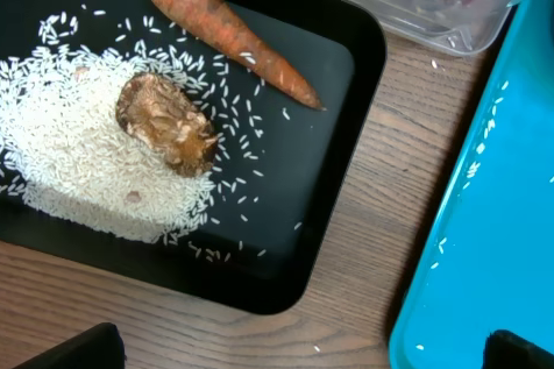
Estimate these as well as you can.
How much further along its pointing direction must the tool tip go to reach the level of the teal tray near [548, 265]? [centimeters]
16.5 centimeters
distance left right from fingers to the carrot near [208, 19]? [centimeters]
5.5 centimeters to the left
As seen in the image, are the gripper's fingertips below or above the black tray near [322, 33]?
below
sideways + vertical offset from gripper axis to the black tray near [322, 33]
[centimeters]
1.2 centimeters to the right; 6.8 centimeters up
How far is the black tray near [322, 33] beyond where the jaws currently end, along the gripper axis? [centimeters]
19.3 centimeters
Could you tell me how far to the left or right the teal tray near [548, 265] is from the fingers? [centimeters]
18.4 centimeters to the right
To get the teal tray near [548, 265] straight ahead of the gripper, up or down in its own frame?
down
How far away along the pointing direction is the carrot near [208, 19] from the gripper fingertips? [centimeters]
17.2 centimeters
